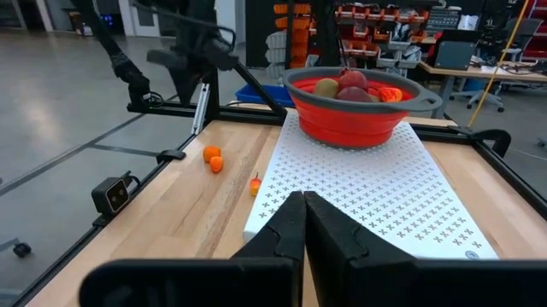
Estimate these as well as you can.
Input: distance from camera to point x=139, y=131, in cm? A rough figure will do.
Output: 283 centimeters
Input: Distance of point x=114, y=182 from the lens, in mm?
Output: 451 millimeters
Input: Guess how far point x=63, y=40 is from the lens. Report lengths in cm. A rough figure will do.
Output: 613 centimeters
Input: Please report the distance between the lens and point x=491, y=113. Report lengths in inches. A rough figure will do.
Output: 152 inches
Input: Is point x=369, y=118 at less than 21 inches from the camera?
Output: Yes
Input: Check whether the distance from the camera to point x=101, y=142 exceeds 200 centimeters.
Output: Yes
